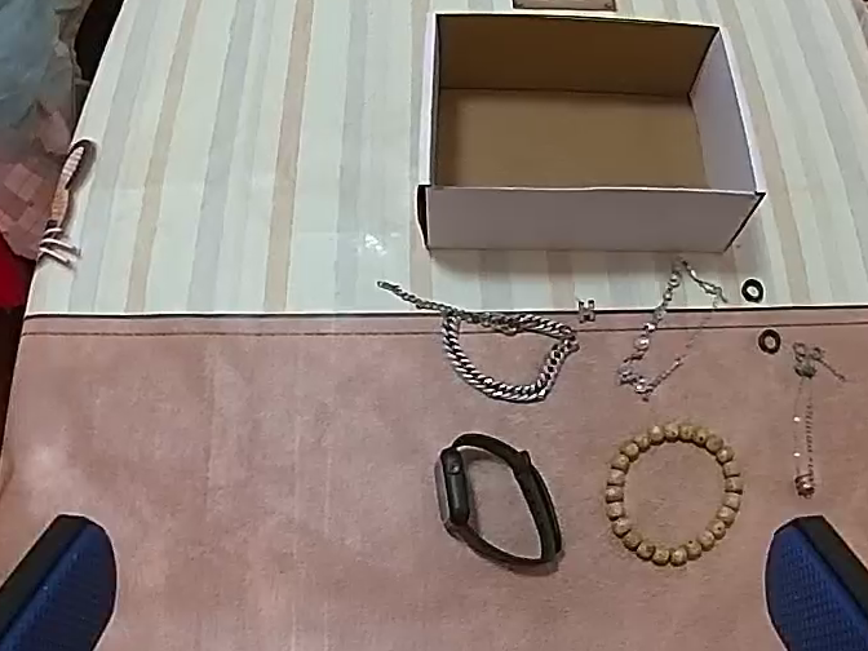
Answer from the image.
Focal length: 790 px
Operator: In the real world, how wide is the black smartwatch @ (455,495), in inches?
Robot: roughly 2.2 inches
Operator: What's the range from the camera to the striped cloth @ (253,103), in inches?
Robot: roughly 19.8 inches
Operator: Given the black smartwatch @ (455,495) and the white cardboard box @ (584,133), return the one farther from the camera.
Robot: the white cardboard box
